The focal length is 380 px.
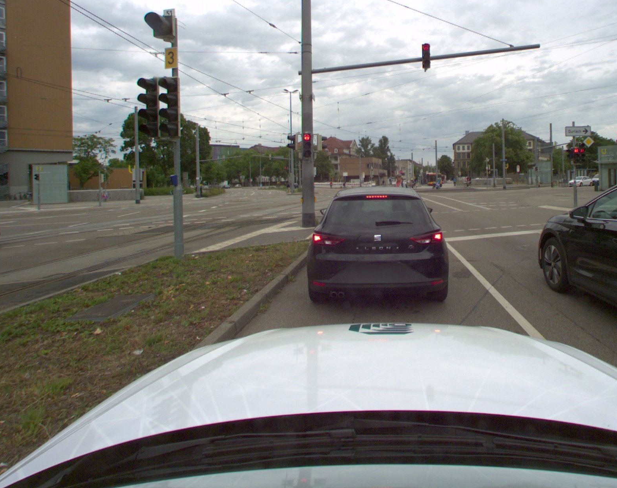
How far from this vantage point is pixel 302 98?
41.6ft

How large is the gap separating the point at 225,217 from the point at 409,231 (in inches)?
649

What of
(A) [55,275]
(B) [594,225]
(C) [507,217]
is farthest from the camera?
(C) [507,217]

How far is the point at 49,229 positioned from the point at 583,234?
764 inches

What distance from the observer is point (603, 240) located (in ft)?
12.0

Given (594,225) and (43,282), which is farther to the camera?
(43,282)

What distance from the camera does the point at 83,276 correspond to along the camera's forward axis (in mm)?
7693

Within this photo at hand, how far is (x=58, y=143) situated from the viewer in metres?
67.1

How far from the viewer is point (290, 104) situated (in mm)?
52519

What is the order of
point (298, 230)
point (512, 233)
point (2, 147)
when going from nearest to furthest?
point (512, 233), point (298, 230), point (2, 147)

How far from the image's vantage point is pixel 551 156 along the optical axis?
4803 cm

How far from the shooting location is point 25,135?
64743mm

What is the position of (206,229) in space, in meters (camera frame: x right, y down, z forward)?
(-3.47, -0.59, 14.59)

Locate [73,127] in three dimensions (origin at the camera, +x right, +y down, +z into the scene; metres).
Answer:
(-37.56, -19.33, 68.22)

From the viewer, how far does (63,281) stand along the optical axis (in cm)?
755

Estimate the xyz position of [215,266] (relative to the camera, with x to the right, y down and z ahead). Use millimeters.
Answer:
(-1463, 326, 6929)

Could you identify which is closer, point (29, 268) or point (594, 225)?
point (594, 225)

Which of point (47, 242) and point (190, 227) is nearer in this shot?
point (47, 242)

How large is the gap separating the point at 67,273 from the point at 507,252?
854cm

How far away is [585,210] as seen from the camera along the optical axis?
13.4ft

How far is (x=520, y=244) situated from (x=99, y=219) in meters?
20.6

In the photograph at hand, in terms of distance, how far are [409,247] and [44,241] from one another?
518 inches

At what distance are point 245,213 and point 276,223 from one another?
274 inches
